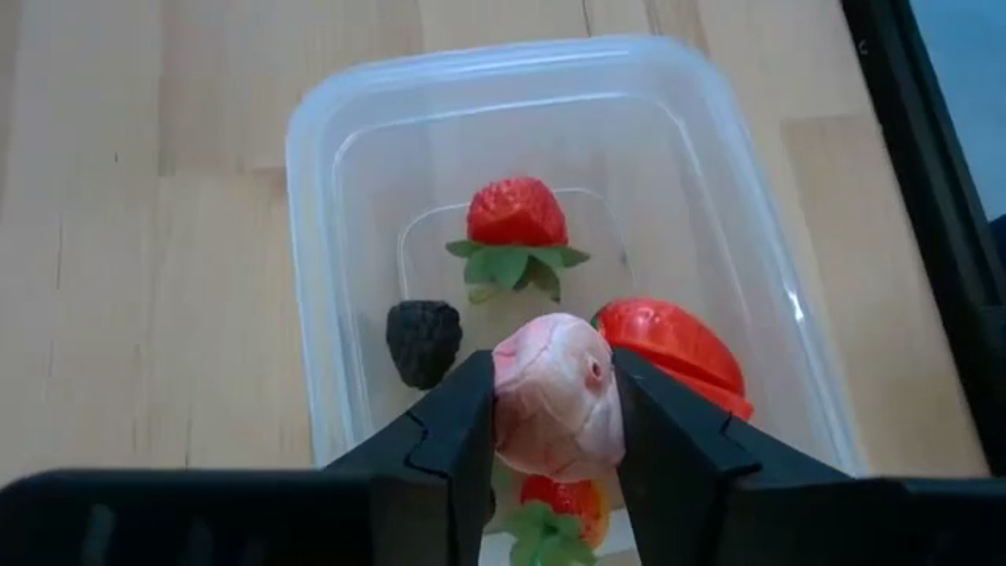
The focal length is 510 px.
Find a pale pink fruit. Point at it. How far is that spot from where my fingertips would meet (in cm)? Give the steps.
Where the fingertips would meet: pixel (555, 377), depth: about 11.0 cm
Pale pink fruit: pixel (554, 412), depth: about 9.6 cm
Forward = object depth - fingertip depth = 9.6 - 11.0 = -1.4 cm
Right of the fingertips: about -0.1 cm
Down from the fingertips: about 0.4 cm
Distance = sqrt(forward^2 + right^2 + down^2) = sqrt((-1.4)^2 + (-0.1)^2 + 0.4^2) = 1.5 cm
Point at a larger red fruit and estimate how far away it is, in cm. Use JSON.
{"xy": [676, 346], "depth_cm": 12.9}
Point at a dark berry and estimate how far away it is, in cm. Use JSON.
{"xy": [423, 340], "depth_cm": 15.4}
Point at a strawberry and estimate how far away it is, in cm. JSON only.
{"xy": [516, 219], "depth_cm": 15.1}
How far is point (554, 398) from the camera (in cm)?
9.6
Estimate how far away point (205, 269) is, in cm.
17.4
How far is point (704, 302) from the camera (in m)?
0.192
